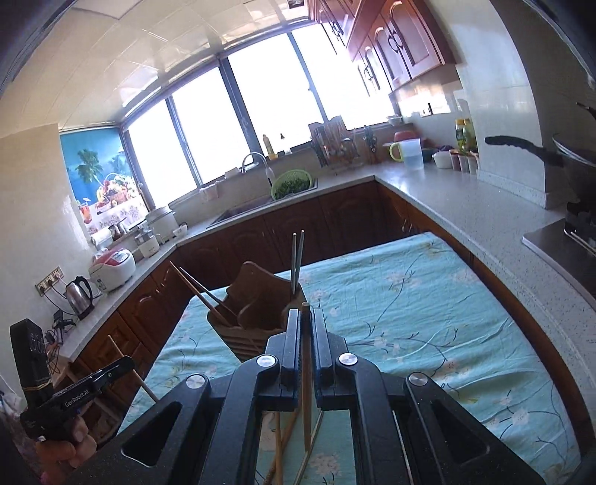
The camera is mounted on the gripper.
Point (x=320, y=103) lies at roughly 1.62 m from the camera.
Along the camera's viewing axis, point (x=334, y=161) is 1.53 m out.
The camera sees point (x=224, y=91) at a depth of 1.60 m.
Checking point (x=345, y=271) against point (x=148, y=108), the one with less depth is point (x=345, y=271).
The camera sees point (x=197, y=172) at a depth of 1.95 m.
Relative to the camera, point (x=243, y=202) sits at a depth of 1.86 m.
